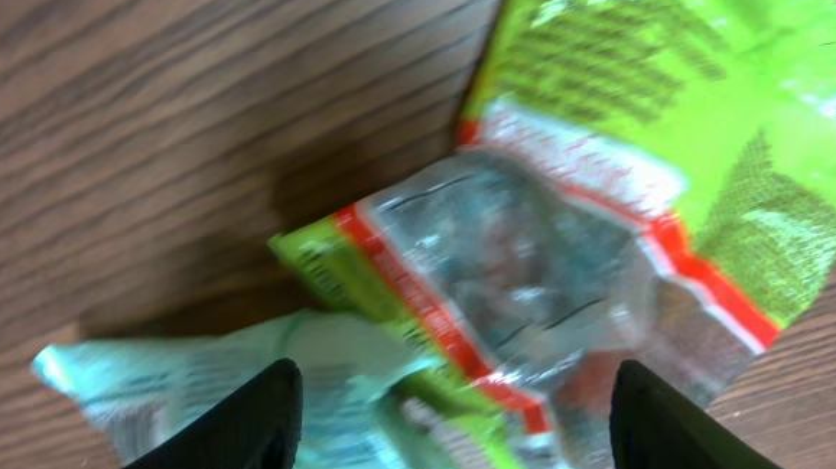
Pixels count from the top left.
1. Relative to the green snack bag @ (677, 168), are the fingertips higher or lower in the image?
Lower.
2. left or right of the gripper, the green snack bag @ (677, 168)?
Right.
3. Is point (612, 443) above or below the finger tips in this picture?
Below.
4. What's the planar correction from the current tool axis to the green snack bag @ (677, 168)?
5.4 cm right / 3.5 cm up.
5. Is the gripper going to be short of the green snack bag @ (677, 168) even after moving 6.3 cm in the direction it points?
No.
